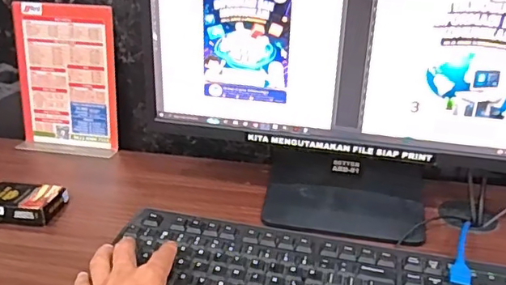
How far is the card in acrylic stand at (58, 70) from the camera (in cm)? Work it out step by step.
Edges: (62, 3), (68, 154)
Physical size ≈ 21.8 cm
Apparent size = √((68 − 62)² + (154 − 3)²) = 151 px
Focal length ≈ 510 px
Depth = focal length × physical size ÷ apparent size = 510 × 21.8 ÷ 151 = 73.6 cm
